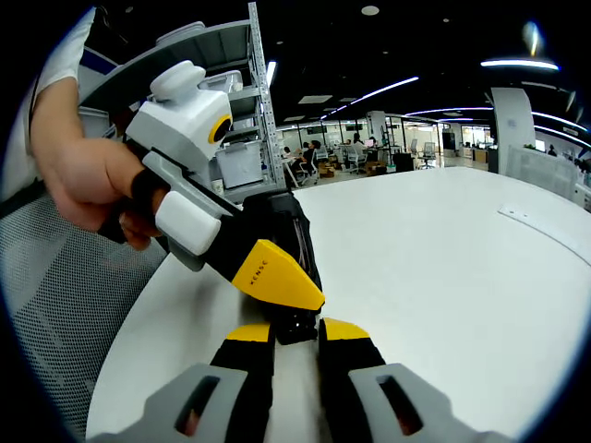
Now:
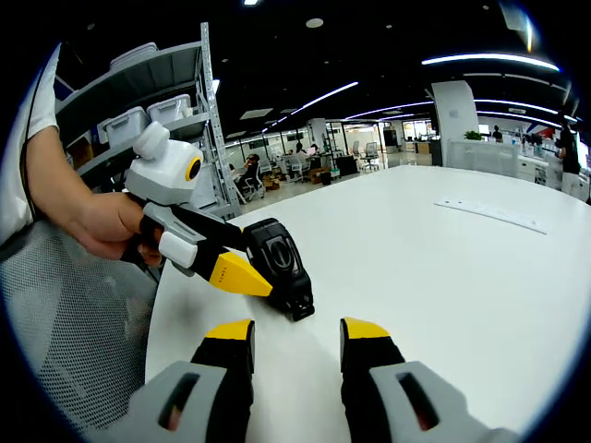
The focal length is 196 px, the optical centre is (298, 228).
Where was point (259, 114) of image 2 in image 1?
[318, 101]
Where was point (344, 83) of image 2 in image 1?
[404, 77]
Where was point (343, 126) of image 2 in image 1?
[403, 123]
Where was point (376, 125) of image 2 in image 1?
[435, 125]
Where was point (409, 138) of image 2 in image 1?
[467, 144]
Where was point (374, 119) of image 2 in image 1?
[434, 119]
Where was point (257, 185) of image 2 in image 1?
[311, 171]
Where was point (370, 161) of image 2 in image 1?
[427, 162]
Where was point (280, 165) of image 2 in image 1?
[337, 154]
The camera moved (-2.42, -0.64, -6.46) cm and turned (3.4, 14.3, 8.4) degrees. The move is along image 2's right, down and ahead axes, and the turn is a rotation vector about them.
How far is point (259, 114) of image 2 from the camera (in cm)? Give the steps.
In image 1: (318, 101)
Lens distortion: too large to triangulate
Depth by eye ≈ 472.8 cm
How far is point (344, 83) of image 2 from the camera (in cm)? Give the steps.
In image 1: (404, 77)
Lens distortion: too large to triangulate
Depth by eye ≈ 365.0 cm
